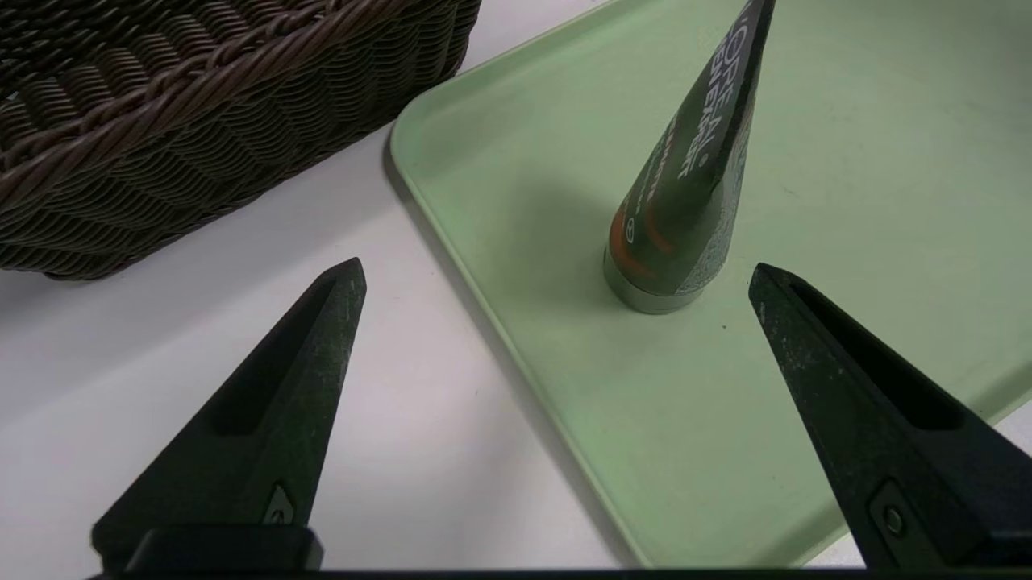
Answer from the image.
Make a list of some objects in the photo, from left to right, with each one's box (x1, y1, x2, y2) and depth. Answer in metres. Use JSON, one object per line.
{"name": "brown wicker basket", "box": [0, 0, 480, 279], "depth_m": 0.165}
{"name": "light green tray", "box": [392, 0, 1032, 566], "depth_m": 0.256}

